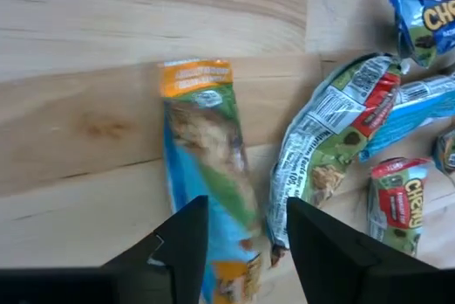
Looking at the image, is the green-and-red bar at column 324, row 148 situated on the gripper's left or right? The green-and-red bar at column 324, row 148? right.
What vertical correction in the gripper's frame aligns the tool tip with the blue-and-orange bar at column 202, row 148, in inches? It's 0.8 in up in the gripper's frame.
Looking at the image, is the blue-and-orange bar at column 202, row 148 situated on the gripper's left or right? The blue-and-orange bar at column 202, row 148? left.
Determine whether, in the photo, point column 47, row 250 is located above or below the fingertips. In the photo, point column 47, row 250 is below the fingertips.
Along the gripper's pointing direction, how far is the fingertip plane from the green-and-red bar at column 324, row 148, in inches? 1.7 in or so.
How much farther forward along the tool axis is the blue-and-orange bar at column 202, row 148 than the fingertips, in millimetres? Looks like 10 mm.
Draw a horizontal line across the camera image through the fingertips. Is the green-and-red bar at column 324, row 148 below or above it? In the camera image, the green-and-red bar at column 324, row 148 is above the fingertips.
